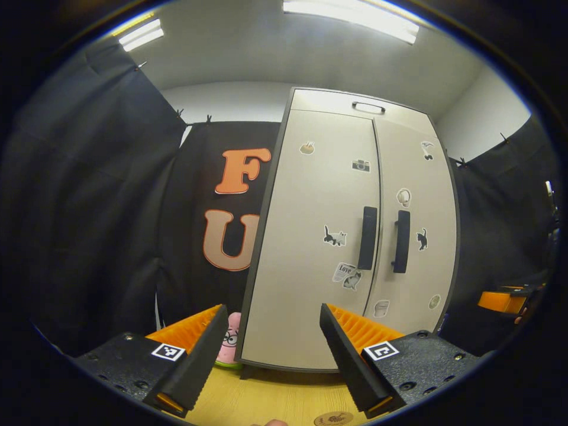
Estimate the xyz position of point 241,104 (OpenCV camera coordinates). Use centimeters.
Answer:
(-35.7, -108.3, 137.5)

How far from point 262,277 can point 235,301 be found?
0.650 meters

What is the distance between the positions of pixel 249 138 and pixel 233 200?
1.465 feet

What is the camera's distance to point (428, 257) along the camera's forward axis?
33.2 cm

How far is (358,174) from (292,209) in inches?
7.26

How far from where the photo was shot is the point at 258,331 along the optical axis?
1.105ft

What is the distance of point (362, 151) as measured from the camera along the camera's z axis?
43.7 centimetres

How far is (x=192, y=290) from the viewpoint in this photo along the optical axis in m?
0.878

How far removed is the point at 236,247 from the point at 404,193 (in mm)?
776

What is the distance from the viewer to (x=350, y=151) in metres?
0.441

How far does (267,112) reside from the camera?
1.297 meters

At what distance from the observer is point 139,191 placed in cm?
67.2

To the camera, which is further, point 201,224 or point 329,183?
point 201,224

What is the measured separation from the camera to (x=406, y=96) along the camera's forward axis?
4.423ft

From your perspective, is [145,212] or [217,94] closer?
[145,212]

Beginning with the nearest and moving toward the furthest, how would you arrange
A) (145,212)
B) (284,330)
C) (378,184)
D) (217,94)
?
(284,330), (378,184), (145,212), (217,94)

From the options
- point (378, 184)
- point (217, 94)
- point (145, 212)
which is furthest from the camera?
point (217, 94)

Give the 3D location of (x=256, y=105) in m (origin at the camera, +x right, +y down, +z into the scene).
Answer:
(-0.223, -1.047, 1.369)

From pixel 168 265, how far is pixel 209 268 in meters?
0.228

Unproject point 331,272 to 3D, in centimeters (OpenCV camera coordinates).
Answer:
(9.8, 13.7, 36.0)

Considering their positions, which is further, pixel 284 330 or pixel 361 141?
pixel 361 141

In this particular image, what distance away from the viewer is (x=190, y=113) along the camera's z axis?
4.005 feet

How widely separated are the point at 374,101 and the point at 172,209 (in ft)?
3.558
